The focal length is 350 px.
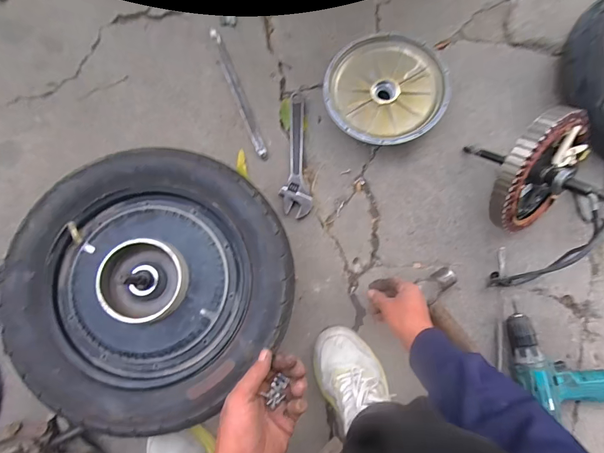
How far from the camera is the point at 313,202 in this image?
0.663m

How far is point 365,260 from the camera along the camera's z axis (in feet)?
2.128

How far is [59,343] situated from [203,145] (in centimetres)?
39.8

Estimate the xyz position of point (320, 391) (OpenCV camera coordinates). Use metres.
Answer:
(0.031, 0.282, 0.603)

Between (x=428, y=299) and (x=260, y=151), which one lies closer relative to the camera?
(x=428, y=299)

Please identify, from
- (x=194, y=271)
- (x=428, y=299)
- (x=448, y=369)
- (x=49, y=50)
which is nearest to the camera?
(x=448, y=369)

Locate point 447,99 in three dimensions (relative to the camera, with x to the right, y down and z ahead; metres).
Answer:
(0.259, -0.225, 0.632)

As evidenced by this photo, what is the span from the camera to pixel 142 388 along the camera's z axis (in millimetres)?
431

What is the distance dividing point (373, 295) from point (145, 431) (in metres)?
0.369

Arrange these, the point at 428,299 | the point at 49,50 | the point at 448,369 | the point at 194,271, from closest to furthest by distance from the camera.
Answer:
the point at 448,369 → the point at 194,271 → the point at 428,299 → the point at 49,50

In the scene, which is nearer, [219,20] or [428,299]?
[428,299]

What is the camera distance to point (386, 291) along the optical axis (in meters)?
0.580

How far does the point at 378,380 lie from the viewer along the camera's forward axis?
538 mm

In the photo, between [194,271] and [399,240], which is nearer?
[194,271]

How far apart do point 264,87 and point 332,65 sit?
0.138 meters

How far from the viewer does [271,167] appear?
66.7 cm

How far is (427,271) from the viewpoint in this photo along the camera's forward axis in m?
0.645

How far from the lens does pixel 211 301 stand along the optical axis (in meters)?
0.468

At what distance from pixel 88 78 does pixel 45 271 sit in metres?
0.426

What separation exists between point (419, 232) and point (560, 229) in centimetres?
25.3

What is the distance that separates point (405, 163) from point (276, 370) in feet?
1.489

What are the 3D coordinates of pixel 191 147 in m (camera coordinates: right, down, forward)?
(-0.211, -0.151, 0.675)

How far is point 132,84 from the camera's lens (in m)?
0.702
